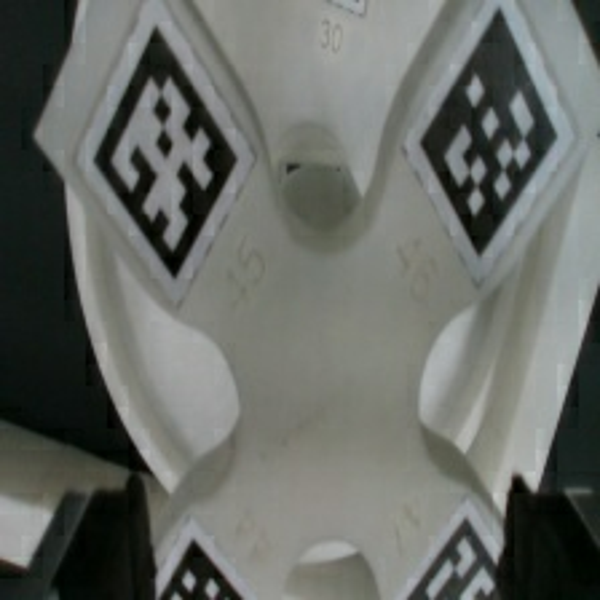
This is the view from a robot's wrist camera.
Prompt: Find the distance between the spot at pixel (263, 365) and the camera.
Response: 93 mm

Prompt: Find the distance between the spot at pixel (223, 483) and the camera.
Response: 99 mm

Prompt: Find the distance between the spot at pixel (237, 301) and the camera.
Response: 91 mm

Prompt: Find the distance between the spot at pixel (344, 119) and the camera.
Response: 190 mm

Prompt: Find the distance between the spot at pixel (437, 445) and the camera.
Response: 103 mm

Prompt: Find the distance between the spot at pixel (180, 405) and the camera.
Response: 215 mm

